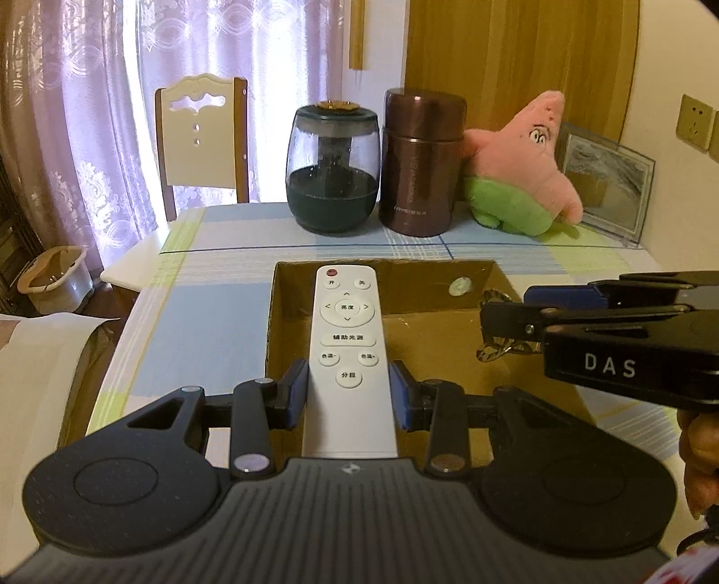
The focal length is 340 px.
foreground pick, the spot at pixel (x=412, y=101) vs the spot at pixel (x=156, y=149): the spot at pixel (x=412, y=101)
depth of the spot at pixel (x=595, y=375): 88 millimetres
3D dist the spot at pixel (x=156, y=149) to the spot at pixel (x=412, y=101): 1126 millimetres
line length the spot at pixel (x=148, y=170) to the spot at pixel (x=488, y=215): 1300 millimetres
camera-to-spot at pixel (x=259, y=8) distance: 889 millimetres
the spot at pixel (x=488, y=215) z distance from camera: 468 millimetres
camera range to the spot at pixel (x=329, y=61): 1063 millimetres
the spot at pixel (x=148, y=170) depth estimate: 1148 millimetres
